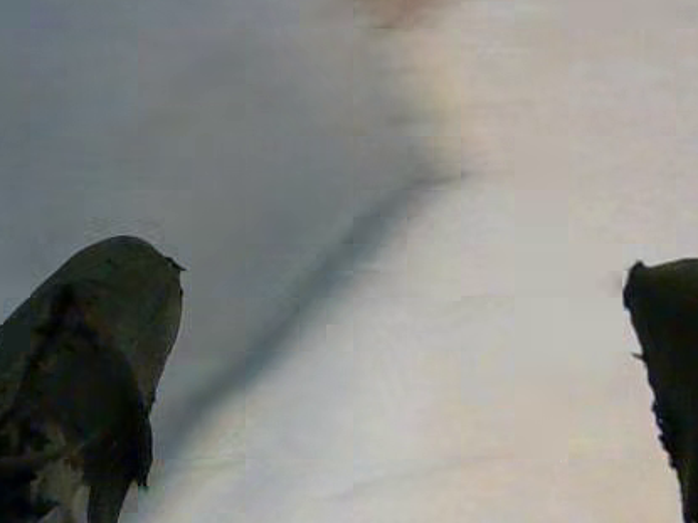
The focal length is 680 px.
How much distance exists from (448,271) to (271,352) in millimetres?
117

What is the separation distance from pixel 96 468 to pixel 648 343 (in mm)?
73

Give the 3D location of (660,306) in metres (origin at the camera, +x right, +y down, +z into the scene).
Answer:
(0.042, 0.006, 0.093)

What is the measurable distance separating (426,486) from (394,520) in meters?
0.02

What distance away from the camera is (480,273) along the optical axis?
395mm

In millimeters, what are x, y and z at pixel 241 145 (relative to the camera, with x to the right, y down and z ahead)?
(-45, -48, 282)

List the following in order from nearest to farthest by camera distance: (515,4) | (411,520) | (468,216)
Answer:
(411,520) < (468,216) < (515,4)

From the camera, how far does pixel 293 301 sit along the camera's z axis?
326mm

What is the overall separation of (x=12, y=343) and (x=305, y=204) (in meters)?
0.25

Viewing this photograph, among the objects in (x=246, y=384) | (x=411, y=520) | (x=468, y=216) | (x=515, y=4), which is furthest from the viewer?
(x=515, y=4)

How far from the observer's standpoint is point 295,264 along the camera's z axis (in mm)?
315

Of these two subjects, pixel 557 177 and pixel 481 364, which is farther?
pixel 557 177

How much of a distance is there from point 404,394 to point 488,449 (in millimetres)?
47

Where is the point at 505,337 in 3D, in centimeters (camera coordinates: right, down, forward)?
(8.0, 3.9, 35.4)

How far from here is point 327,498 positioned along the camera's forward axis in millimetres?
285

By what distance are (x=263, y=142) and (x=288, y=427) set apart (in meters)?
0.13

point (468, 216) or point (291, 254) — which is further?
point (468, 216)

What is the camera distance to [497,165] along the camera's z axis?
0.49 m

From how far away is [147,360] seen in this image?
83 mm

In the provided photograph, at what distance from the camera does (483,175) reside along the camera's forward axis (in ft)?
1.56

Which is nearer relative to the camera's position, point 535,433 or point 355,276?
point 535,433

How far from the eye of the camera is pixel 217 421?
1.037 feet

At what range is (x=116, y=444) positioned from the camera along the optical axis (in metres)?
0.08
